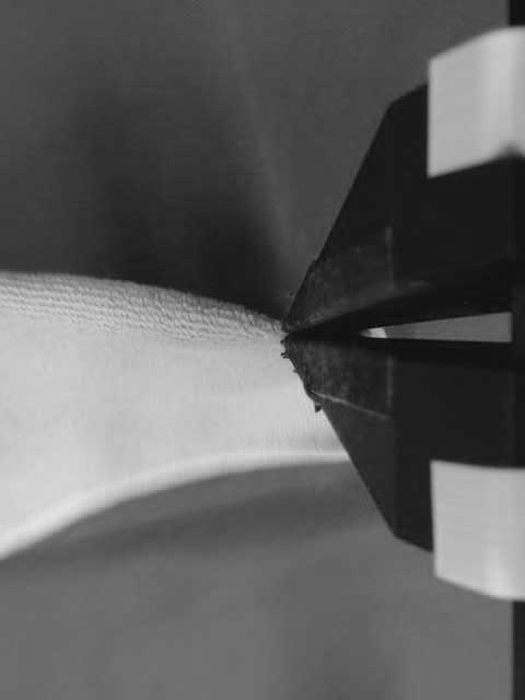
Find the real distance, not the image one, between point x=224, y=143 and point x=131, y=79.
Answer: 1.8 inches.
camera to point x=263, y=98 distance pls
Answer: 11.1 inches.
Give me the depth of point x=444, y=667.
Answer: 11.6 inches.
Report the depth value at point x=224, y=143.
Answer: 11.2 inches.
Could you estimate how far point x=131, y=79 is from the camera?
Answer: 11.2 inches.
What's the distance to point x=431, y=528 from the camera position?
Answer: 3.1 inches.
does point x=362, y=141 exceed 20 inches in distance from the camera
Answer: Nope.
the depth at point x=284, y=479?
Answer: 11.7 inches.
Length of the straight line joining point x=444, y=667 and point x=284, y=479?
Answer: 4.0 inches.
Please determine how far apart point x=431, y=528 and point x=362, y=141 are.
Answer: 8.9 inches.
